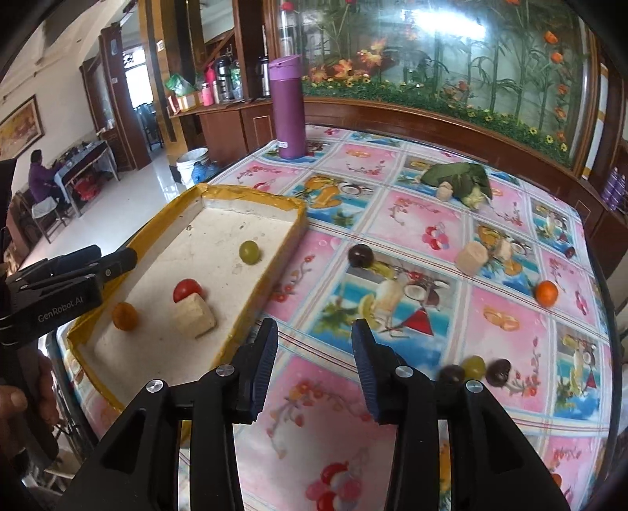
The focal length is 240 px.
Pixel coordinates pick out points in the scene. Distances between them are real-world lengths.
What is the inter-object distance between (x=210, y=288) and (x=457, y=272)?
28.1cm

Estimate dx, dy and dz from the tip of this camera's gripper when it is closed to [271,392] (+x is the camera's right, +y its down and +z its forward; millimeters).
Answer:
(-34, 69, 45)

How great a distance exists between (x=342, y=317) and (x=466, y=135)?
1.166m

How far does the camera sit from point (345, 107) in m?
1.084

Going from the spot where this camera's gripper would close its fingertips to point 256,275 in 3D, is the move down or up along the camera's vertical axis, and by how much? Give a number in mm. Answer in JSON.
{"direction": "up", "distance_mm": 22}

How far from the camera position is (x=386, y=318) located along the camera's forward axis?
0.707 ft

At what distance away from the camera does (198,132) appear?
5.750 feet

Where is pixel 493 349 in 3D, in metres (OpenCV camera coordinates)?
(0.179, 0.085, 0.177)

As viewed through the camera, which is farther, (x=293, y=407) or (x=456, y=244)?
(x=456, y=244)

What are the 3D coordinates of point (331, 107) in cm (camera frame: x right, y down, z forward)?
(10.8, -84.1, 111.7)

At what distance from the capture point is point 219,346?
20.1 centimetres

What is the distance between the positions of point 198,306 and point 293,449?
14.2cm

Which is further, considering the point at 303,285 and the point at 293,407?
the point at 303,285

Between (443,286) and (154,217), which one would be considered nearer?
(443,286)

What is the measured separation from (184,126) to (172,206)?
75.58 inches

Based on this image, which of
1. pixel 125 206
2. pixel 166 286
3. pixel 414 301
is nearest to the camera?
pixel 414 301

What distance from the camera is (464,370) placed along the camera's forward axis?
150 mm

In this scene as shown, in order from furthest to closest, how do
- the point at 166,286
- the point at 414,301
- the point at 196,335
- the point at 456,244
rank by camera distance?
the point at 456,244 → the point at 166,286 → the point at 414,301 → the point at 196,335

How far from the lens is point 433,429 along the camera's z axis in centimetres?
4.8

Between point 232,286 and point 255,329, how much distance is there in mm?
60

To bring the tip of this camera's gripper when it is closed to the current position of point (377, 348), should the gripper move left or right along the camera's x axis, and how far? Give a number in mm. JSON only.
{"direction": "right", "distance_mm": 26}

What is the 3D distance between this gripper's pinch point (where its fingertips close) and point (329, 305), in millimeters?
103

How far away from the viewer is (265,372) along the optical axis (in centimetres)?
8.8

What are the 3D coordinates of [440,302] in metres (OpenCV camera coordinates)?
(0.132, 0.041, 0.221)

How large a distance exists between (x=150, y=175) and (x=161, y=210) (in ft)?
9.993

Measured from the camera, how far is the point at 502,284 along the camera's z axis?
0.226m

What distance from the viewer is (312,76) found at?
1.075m
